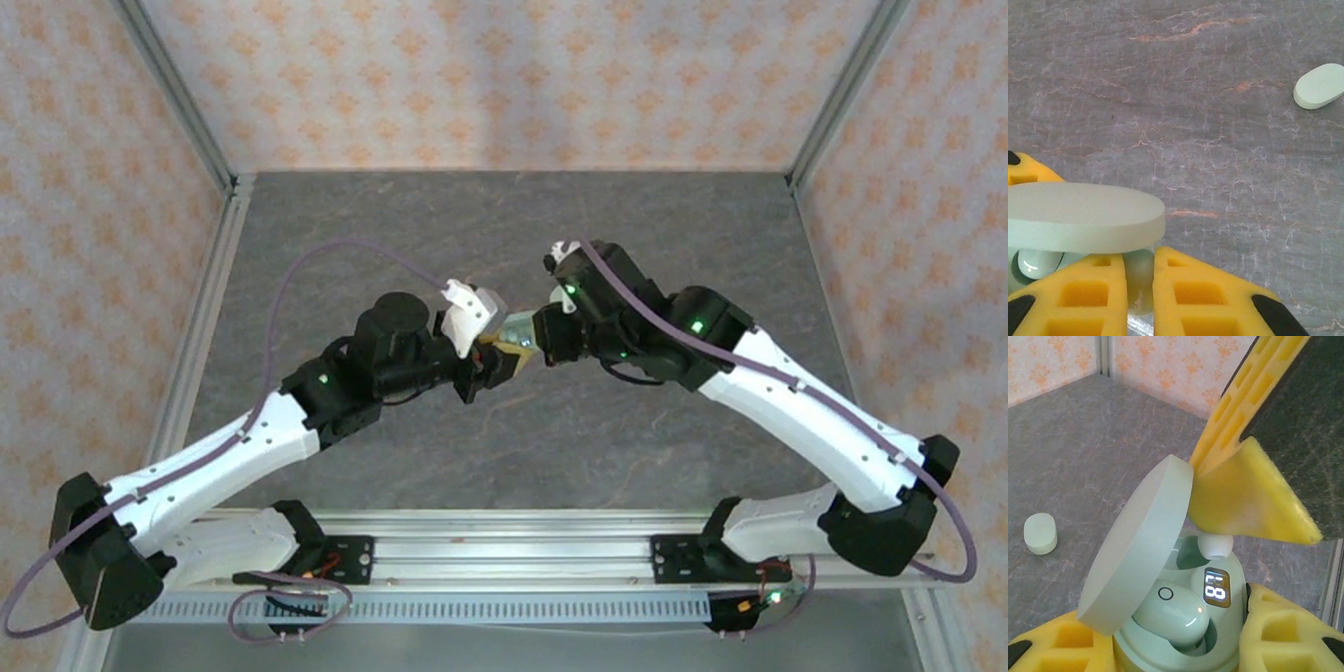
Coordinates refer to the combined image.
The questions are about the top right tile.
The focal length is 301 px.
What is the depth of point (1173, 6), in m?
0.449
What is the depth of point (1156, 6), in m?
0.458
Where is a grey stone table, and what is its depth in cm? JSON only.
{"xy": [1200, 61], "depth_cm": 41.4}
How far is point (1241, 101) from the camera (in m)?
0.383
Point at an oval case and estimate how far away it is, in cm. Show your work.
Location: (1322, 86)
Opposite edges: (1313, 68), (1329, 102)
Apparent size = √((1329 - 1313)² + (102 - 68)²) = 38 px
Real size ≈ 4.3 cm
Distance = focal length · real size / apparent size = 301 · 4.3 / 38 = 34.1 cm
